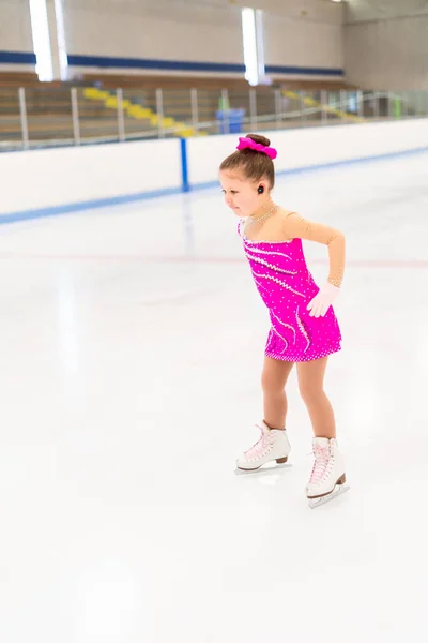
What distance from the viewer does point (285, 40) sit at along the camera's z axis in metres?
40.9

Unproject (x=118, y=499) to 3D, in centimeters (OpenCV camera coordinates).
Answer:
(-22, 41, 365)

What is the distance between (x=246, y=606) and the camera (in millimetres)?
2754

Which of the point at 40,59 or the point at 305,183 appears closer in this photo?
the point at 305,183

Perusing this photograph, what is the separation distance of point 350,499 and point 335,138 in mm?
22931

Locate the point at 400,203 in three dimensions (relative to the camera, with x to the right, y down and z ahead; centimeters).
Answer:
(184, -117, 1582)

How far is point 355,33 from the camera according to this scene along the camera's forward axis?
44.6m

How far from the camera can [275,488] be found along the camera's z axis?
12.2 ft

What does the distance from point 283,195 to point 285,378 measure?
556 inches

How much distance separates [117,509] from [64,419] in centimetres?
124

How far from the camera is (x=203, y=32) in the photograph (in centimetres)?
3629

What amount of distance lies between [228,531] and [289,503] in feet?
0.97

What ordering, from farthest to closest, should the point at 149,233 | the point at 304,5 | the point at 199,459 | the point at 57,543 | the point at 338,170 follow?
the point at 304,5, the point at 338,170, the point at 149,233, the point at 199,459, the point at 57,543

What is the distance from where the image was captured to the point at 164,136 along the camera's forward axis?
19171mm

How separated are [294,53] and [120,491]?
127 feet

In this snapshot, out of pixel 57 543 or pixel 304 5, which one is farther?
pixel 304 5

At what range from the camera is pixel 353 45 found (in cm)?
4461

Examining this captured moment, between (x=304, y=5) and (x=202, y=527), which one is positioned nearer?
(x=202, y=527)

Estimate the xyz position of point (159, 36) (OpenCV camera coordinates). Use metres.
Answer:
(-1.15, -6.06, 34.21)

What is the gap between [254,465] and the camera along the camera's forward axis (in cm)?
390

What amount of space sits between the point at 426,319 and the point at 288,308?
3370mm

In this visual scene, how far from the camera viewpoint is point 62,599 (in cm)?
286

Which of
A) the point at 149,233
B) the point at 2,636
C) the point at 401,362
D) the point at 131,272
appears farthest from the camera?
the point at 149,233
